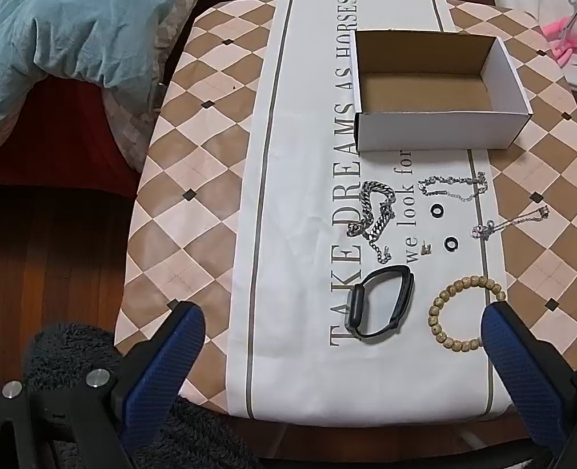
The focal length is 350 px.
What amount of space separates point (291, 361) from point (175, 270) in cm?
14.9

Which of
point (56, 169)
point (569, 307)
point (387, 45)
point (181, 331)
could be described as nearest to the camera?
point (181, 331)

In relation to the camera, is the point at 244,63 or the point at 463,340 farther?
the point at 244,63

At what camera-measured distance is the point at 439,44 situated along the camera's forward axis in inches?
13.03

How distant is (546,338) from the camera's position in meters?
0.269

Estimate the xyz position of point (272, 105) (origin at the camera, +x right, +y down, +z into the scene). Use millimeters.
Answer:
(-21, -151, 395)

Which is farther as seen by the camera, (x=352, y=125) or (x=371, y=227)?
(x=352, y=125)

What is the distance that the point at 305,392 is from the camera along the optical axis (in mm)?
298

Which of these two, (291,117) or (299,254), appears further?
(291,117)

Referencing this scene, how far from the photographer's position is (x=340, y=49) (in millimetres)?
410

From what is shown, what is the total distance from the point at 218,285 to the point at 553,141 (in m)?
0.420

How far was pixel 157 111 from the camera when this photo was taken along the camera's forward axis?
505 millimetres

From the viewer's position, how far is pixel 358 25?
42.1 cm

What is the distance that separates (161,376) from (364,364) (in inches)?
9.74

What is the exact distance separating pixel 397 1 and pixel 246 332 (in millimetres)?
500

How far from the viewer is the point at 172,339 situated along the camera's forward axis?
0.094 meters

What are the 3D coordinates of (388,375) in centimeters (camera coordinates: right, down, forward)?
(8.6, 12.9, 29.0)

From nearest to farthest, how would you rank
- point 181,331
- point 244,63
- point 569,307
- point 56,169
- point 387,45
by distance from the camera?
point 181,331
point 569,307
point 387,45
point 244,63
point 56,169

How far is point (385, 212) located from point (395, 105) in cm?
13.6

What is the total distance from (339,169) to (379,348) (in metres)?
0.183

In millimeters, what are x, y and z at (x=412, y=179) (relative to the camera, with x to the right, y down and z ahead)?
(127, -56, 342)

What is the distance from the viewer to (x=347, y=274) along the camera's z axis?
0.324 metres

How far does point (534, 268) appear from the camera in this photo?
0.291 meters
